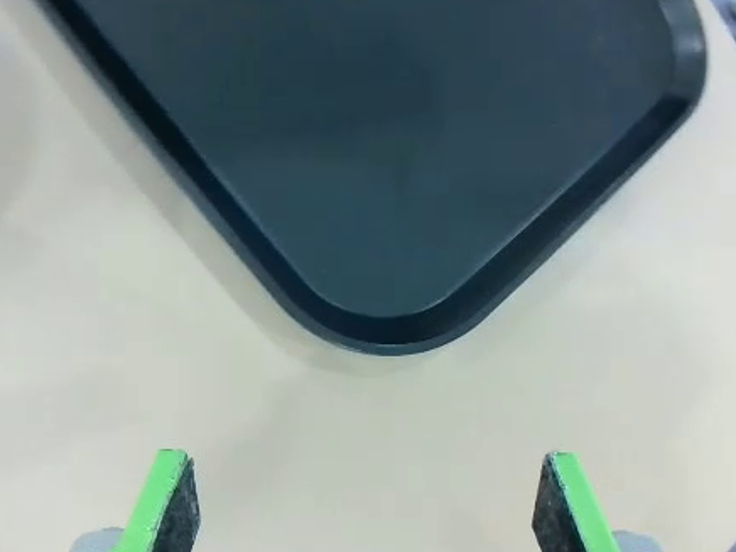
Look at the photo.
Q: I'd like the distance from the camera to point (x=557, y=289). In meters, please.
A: Looks like 0.274 meters.
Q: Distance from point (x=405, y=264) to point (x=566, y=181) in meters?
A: approx 0.086 meters
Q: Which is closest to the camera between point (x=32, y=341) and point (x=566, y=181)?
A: The nearer one is point (x=32, y=341).
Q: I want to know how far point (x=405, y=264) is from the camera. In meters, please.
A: It's roughly 0.254 meters from the lens.
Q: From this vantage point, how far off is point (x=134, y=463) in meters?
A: 0.233 meters or so.
